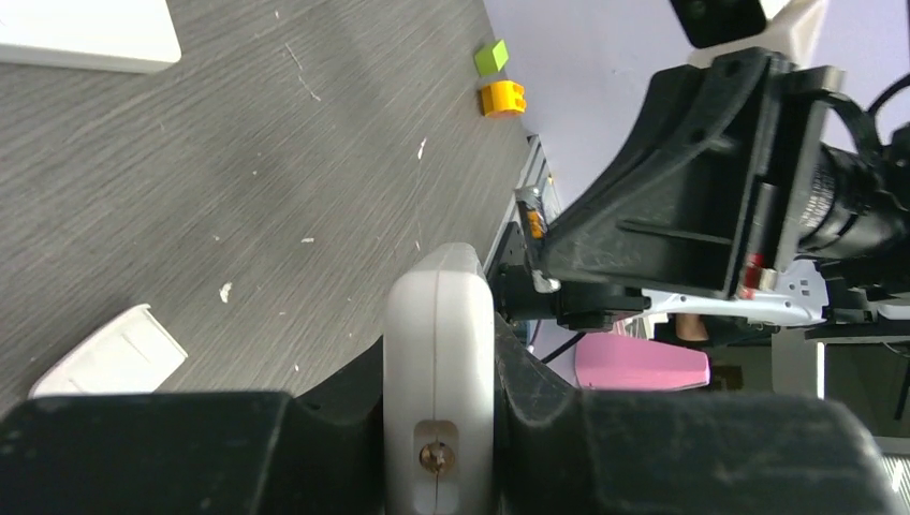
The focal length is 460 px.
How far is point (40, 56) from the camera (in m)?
0.165
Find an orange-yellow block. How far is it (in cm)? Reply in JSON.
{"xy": [503, 91], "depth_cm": 52.9}
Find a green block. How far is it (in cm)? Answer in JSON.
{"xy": [490, 58], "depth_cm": 53.4}
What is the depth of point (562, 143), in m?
0.717
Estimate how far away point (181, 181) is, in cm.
21.8
